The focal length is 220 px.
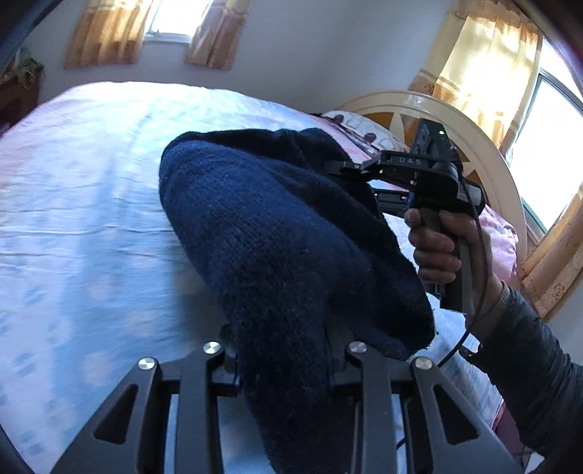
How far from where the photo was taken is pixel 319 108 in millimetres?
1931

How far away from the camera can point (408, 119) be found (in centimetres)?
108.9

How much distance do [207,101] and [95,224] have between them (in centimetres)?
76.1

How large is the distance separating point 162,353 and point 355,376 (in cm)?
15.3

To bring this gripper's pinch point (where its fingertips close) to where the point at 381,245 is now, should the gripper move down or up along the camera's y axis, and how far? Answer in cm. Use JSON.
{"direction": "up", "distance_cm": 3.8}

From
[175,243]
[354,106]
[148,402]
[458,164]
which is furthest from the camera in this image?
[354,106]

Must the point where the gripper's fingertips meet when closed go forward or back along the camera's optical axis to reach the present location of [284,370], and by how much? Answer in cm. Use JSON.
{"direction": "back", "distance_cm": 5.5}

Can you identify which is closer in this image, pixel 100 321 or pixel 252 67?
pixel 100 321

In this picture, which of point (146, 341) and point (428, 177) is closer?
point (146, 341)

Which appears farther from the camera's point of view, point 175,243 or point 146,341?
point 175,243

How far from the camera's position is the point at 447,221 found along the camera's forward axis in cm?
18.1

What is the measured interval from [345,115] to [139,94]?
3.650ft

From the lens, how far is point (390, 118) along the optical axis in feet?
3.957

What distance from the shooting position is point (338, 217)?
0.617 feet

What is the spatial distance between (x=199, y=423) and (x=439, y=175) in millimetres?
234

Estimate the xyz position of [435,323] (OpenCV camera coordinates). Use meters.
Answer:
(0.253, 0.125, 0.296)

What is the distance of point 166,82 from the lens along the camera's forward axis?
1324 millimetres

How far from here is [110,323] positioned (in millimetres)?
138

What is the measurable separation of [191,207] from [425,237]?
207 millimetres

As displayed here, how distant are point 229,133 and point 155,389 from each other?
24.4cm

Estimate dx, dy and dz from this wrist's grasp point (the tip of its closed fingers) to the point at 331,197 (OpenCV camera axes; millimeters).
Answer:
(40, -79, 58)

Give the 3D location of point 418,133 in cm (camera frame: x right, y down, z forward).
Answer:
(15.6, -13.4, 20.2)

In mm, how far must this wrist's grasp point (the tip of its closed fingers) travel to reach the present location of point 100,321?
159

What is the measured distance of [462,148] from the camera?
82.0 cm

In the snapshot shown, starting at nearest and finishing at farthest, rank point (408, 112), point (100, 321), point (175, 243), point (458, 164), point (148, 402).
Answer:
point (148, 402) → point (100, 321) → point (458, 164) → point (175, 243) → point (408, 112)

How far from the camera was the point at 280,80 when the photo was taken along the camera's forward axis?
172.0 cm

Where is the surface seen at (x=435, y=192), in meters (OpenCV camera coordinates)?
(0.147, -0.055, 0.178)
